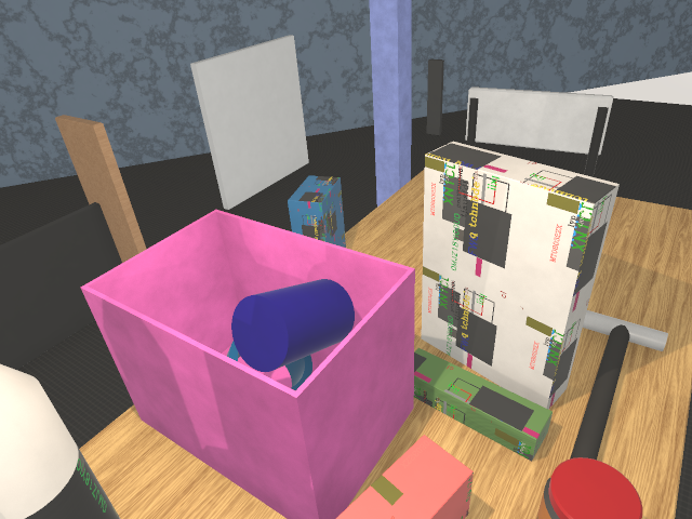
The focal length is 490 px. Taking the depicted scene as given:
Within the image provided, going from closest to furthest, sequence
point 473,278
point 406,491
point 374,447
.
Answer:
point 406,491 < point 374,447 < point 473,278

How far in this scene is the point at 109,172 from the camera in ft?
5.88

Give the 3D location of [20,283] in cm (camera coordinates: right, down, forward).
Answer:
(-118.7, 8.9, 178.8)

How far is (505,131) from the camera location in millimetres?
1601

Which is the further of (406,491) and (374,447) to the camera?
(374,447)

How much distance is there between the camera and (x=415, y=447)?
0.50 metres

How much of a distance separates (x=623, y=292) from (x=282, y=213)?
7.100 feet

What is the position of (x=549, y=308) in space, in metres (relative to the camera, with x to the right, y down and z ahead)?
(0.225, 0.054, 0.542)

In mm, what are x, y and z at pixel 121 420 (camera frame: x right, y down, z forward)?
(-299, 214, 654)

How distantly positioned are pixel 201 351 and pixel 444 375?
324mm

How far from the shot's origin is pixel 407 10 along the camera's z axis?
6.592 ft

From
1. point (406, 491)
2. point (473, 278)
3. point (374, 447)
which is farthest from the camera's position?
point (473, 278)

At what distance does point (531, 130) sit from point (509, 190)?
117.6 centimetres

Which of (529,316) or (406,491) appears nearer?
(406,491)

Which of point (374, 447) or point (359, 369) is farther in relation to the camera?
point (374, 447)

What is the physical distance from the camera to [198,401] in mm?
503

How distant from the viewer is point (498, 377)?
0.65 metres

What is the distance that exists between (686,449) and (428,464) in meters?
1.32

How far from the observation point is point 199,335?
0.69m

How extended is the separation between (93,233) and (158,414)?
1610 millimetres

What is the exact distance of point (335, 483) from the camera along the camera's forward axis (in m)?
0.49

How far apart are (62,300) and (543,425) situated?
192.8 centimetres

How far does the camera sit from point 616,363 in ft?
2.11
